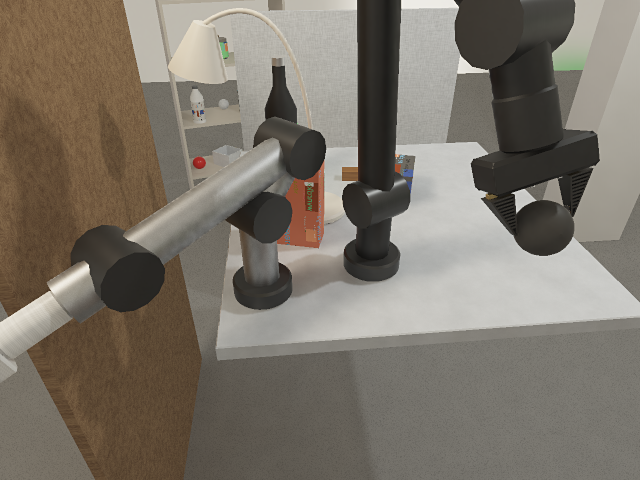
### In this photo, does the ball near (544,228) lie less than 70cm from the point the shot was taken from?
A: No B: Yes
B

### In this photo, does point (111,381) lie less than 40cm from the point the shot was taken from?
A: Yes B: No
B

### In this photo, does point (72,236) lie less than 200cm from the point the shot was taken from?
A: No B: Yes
B

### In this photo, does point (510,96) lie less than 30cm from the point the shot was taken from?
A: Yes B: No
B

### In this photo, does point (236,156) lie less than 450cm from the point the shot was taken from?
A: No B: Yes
B

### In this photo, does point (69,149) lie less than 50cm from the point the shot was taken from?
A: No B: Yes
A

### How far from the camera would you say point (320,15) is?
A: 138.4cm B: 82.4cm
A

